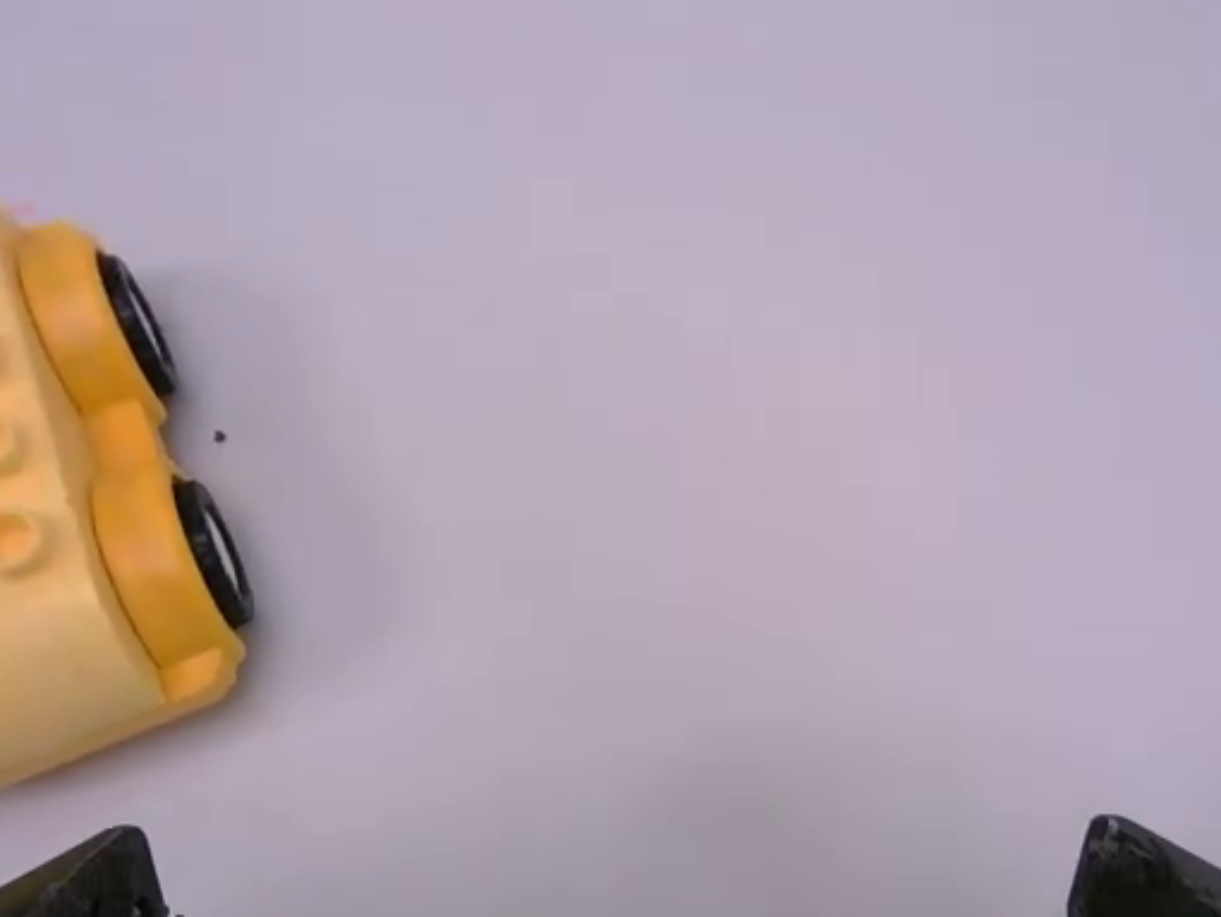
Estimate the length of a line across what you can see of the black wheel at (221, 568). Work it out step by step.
Actual span ≈ 2.5 cm
Edges: (188, 481), (242, 624)
Span in pixels = √((242 - 188)² + (624 - 481)²) = 153 px
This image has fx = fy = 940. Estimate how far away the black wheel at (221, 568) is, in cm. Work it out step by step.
Depth = focal length × actual span / span in pixels = 940 × 2.5 / 153 = 15.4 cm
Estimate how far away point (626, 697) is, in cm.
17.3
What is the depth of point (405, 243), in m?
0.202
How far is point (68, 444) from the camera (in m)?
0.145
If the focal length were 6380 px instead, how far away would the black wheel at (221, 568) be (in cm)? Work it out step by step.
Depth = focal length × actual span / span in pixels = 6380 × 2.5 / 153 = 104.2 cm
